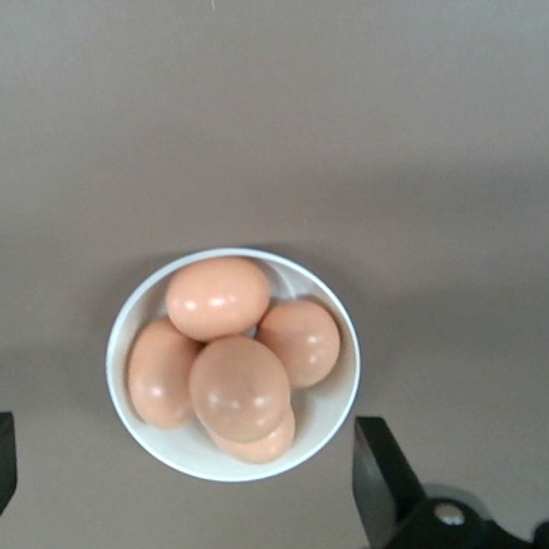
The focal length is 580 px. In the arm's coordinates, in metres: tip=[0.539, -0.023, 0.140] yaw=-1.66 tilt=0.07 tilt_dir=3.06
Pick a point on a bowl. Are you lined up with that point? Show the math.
Bowl: at (185, 448)
Where the gripper would land: (200, 309)
Error right in the picture ≈ -0.010 m
Error up in the picture ≈ -0.076 m
Picture right, in the arm's axes = (cos(yaw), sin(yaw)) = (cos(-1.66), sin(-1.66)) = (-0.089, -0.996)
Picture up, in the arm's axes = (-sin(yaw), cos(yaw)) = (0.996, -0.089)
Move = error right · picture right + error up · picture up = -0.010 · (-0.089, -0.996) + (-0.076) · (0.996, -0.089) = (-0.075, 0.017) m
New position = tip + move = (0.539, -0.023) + (-0.075, 0.017) = (0.464, -0.006) m
Length of the move = √((-0.075)² + 0.017²) = 0.077 m
Lined up (within 0.02 m)? 0.077 ≥ 0.02, so no
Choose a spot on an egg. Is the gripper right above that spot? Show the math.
Egg: at (218, 297)
Where the gripper would land: (200, 309)
Error right in the picture ≈ 0.008 m
Error up in the picture ≈ 0.004 m
Picture right, in the arm's axes = (cos(yaw), sin(yaw)) = (cos(-1.66), sin(-1.66)) = (-0.089, -0.996)
Picture up, in the arm's axes = (-sin(yaw), cos(yaw)) = (0.996, -0.089)
Move = error right · picture right + error up · picture up = 0.008 · (-0.089, -0.996) + 0.004 · (0.996, -0.089) = (0.003, -0.008) m
New position = tip + move = (0.539, -0.023) + (0.003, -0.008) = (0.542, -0.031) m
Length of the move = √(0.003² + (-0.008)²) = 0.009 m
Lined up (within 0.02 m)? 0.009 < 0.02, so yes
